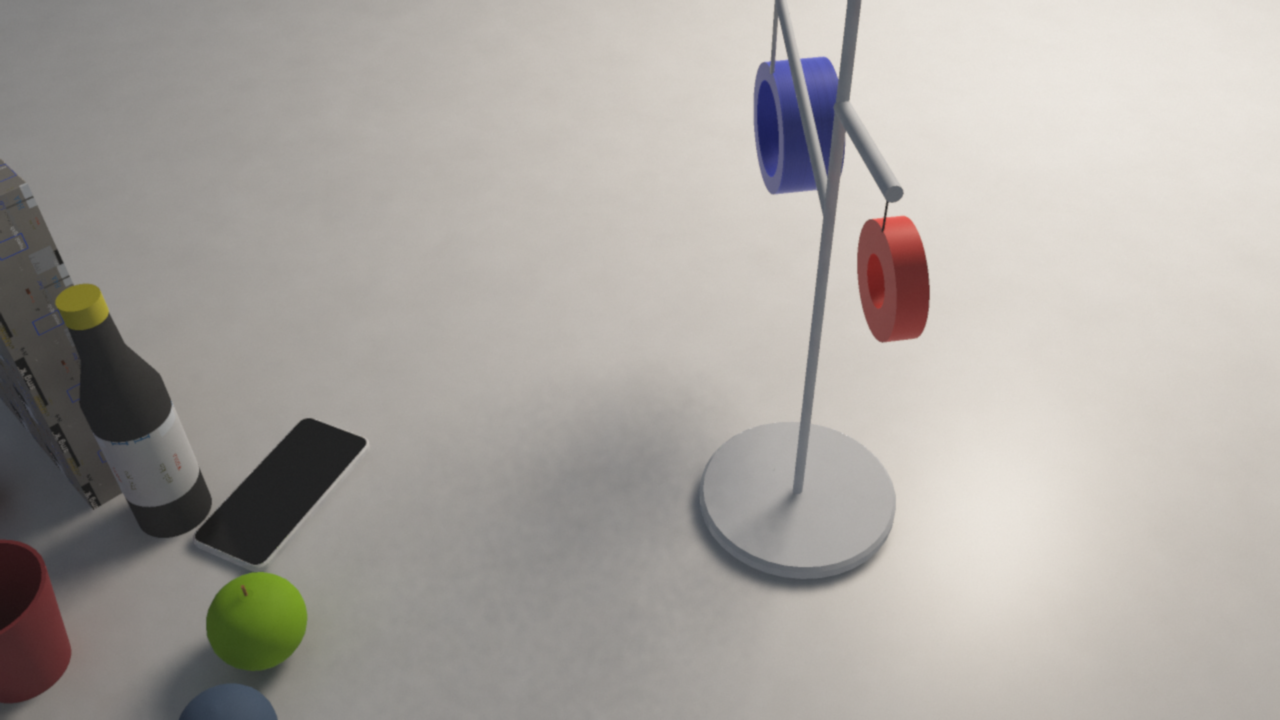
> Looking at this photo, what's the depth of the bottle seen at (134, 421)?
0.864 m.
> Looking at this photo, what's the depth of the phone seen at (281, 494)?
0.972 m.
> Looking at this photo, what's the depth of the surface at (81, 343)?
0.825 m.
> Looking at this photo, what's the depth of the surface at (873, 512)?
0.940 m.
> Looking at this photo, what's the depth of the surface at (738, 200)?
1.273 m.
